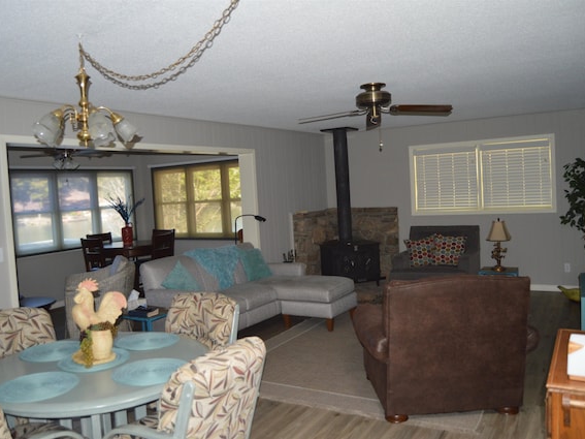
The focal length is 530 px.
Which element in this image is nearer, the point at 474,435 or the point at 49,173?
the point at 474,435

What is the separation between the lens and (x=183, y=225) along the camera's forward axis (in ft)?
31.8

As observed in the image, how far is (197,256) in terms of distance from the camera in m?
5.74

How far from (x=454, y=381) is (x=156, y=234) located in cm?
583

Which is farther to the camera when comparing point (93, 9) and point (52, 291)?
point (52, 291)

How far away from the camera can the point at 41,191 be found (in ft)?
26.5

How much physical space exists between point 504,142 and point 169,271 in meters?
4.76

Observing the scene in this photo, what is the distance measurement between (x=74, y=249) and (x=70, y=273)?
384 mm

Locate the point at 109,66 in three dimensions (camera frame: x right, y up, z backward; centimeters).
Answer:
(-115, 96, -335)

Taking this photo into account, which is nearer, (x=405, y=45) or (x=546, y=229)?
(x=405, y=45)

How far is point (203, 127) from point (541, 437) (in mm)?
4489

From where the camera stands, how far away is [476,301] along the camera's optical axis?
3219 mm

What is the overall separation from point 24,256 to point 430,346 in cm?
632

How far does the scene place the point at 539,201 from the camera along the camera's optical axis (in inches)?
282

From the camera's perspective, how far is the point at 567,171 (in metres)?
6.75

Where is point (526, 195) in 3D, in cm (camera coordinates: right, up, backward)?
(313, 32, -723)

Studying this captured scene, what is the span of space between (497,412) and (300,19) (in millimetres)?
2731

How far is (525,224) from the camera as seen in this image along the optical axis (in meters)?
7.22

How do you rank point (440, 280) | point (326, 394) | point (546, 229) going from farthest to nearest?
point (546, 229) > point (326, 394) > point (440, 280)

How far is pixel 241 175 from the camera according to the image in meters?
7.03

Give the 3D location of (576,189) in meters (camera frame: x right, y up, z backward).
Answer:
(3.36, 0.35, -6.42)

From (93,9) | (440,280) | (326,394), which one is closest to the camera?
(93,9)

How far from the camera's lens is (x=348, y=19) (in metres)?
2.67
